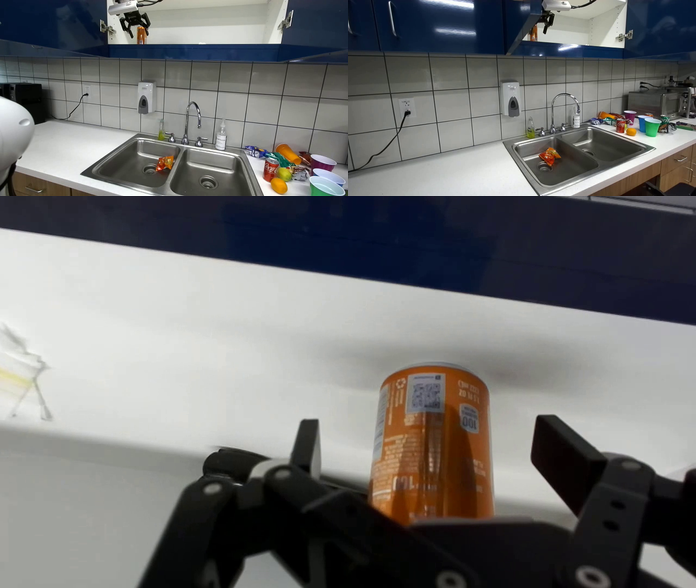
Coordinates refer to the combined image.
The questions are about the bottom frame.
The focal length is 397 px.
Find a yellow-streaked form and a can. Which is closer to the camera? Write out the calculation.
Yellow-streaked form: at (22, 376), depth ~ 26.5 cm
Can: at (432, 441), depth ~ 17.5 cm
Depths: 17.5 < 26.5
Closer to the camera: can
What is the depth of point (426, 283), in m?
0.155
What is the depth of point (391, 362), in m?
0.200
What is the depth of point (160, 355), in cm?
22.4
